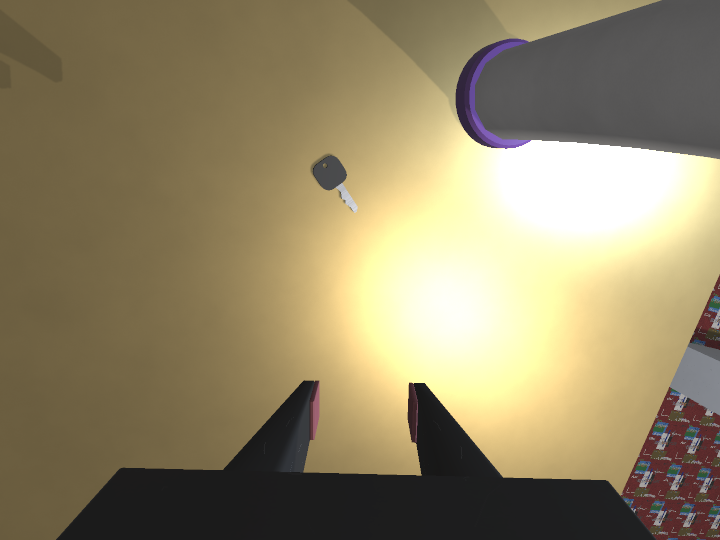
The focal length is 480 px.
Determine the distance from the point at (330, 387) to the key at pixel (333, 178). (in centimeters)
=> 19.9 cm
How far apart are the point at (428, 34) and the point at (60, 237) in real space, point to point? (in centimeters)
=> 33.6 cm
What's the camera's distance to the key at pixel (333, 178)? (in centimeters)
=> 40.6 cm
